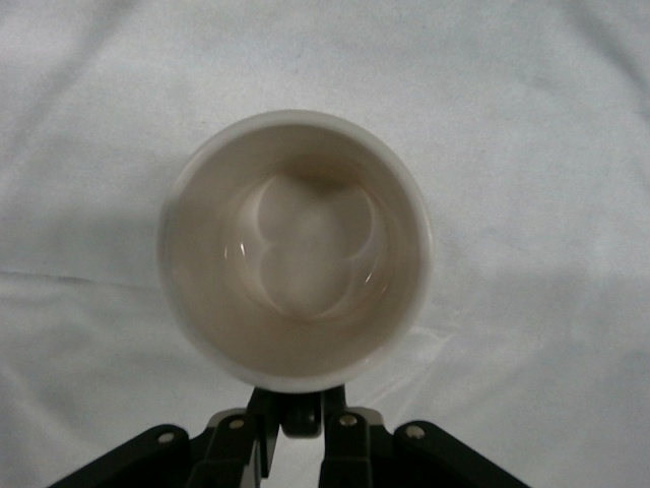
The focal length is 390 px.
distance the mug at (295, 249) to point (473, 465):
13.5 cm
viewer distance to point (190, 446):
11.2 cm
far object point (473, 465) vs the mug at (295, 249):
the mug at (295, 249)
